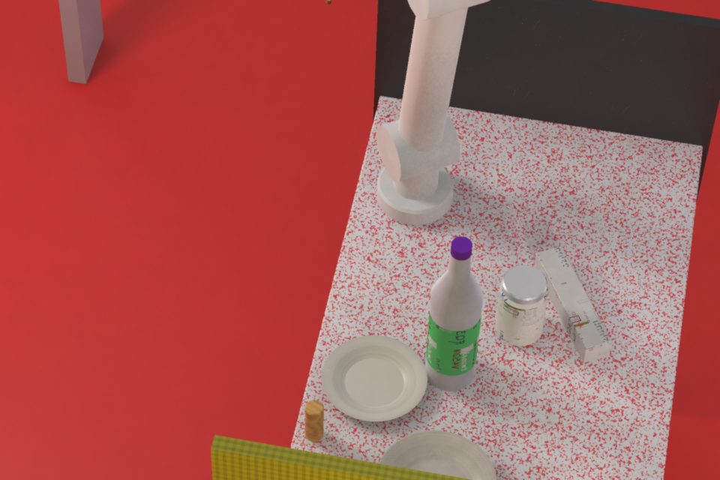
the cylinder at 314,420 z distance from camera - 3.05 metres.
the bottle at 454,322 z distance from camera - 3.02 metres.
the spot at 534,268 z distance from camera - 3.16 metres.
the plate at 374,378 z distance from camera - 3.16 metres.
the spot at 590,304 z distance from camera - 3.22 metres.
